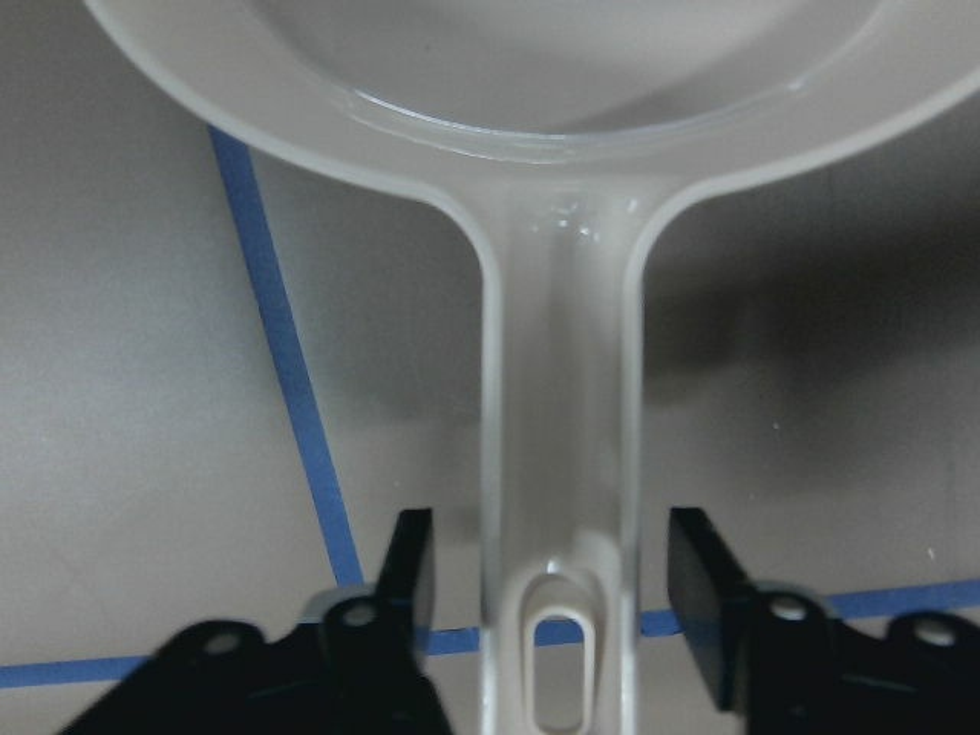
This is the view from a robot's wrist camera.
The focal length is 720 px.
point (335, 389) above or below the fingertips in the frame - above
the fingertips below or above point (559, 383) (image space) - below
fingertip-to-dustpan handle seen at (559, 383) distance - 4cm
